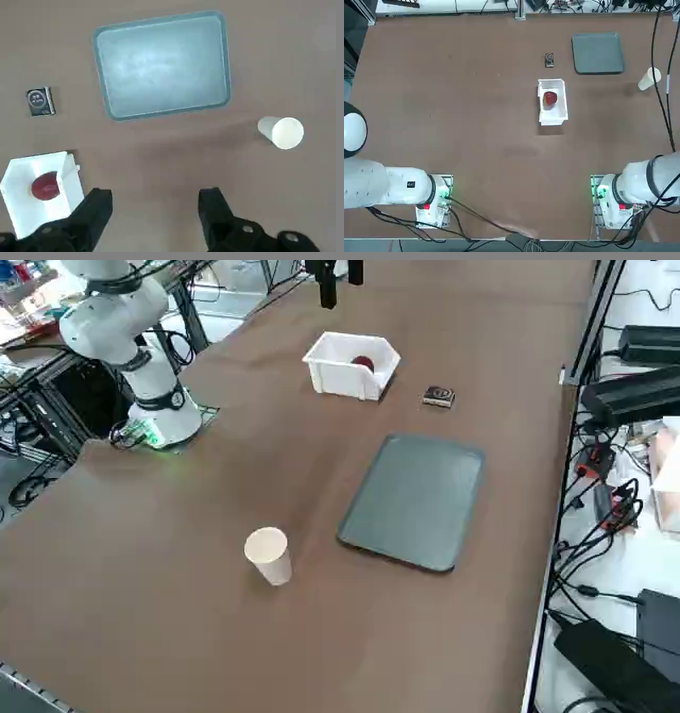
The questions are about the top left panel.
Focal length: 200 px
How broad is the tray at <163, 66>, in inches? 10 inches.
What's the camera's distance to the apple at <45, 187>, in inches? 22 inches.
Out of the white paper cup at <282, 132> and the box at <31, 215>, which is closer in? The white paper cup.
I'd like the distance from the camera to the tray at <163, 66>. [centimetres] 55 centimetres.
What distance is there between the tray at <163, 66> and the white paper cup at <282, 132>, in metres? 0.35 metres.
